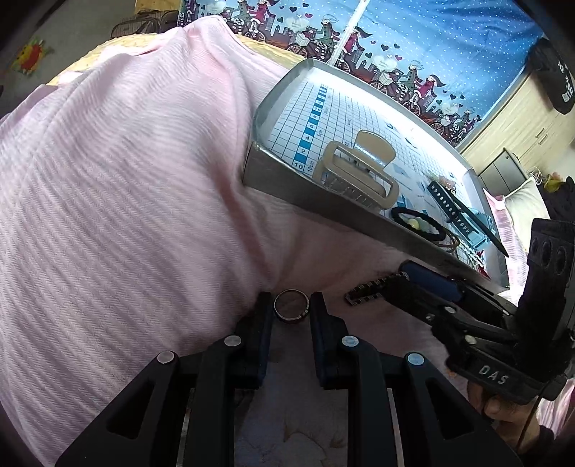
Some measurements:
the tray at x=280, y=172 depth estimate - 121 millimetres.
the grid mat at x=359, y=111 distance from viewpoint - 243 millimetres.
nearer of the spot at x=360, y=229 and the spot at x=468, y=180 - The spot at x=360, y=229.
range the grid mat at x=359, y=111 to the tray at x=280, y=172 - 205 millimetres.
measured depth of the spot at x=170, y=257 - 88 millimetres.
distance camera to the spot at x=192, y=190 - 104 millimetres.
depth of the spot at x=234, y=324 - 91 millimetres.
